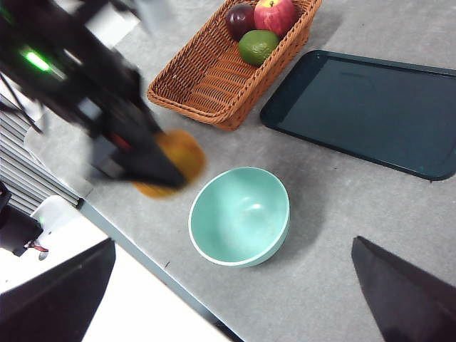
Operator: How far ahead of the fingertips is the bowl at pixel 239,213, measured along the gripper's pointing direction in millimetres?
Robot: ~264 mm.
Operator: How far should the hand move laterally to line up with the bowl at pixel 239,213 in millimetres?
Robot: Right: 7 mm.
